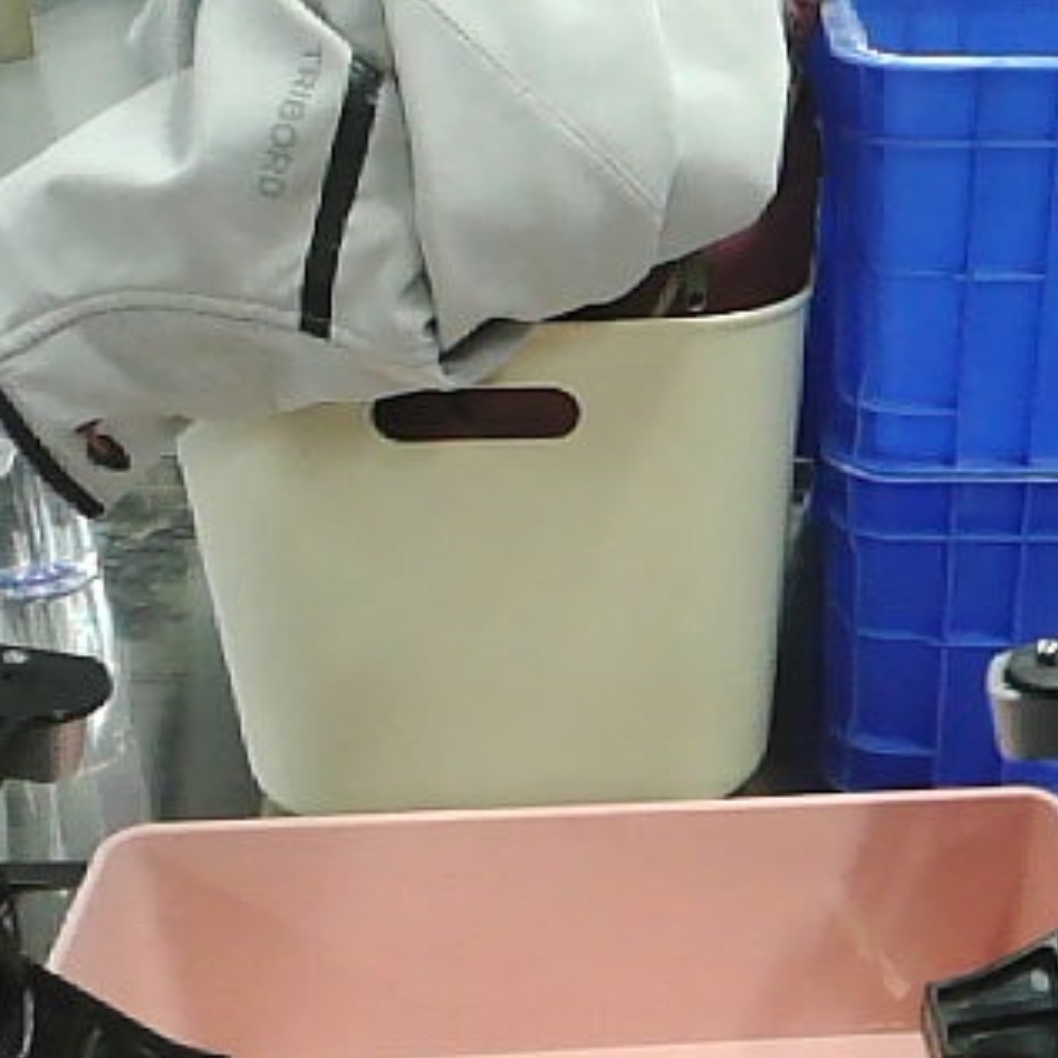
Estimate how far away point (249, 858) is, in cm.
55.2
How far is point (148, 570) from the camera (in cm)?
93.3
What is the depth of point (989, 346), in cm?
62.8
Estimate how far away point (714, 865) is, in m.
0.564
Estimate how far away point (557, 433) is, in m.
0.628
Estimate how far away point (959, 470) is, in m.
0.642
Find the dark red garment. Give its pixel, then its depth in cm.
(768, 269), 63.8 cm
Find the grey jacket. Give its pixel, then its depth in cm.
(433, 55), 48.2 cm
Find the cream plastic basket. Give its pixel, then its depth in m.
(547, 574), 0.649 m
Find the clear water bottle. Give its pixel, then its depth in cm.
(35, 567), 89.5 cm
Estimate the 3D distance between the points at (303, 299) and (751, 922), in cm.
25.7
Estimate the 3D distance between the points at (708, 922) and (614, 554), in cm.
15.4
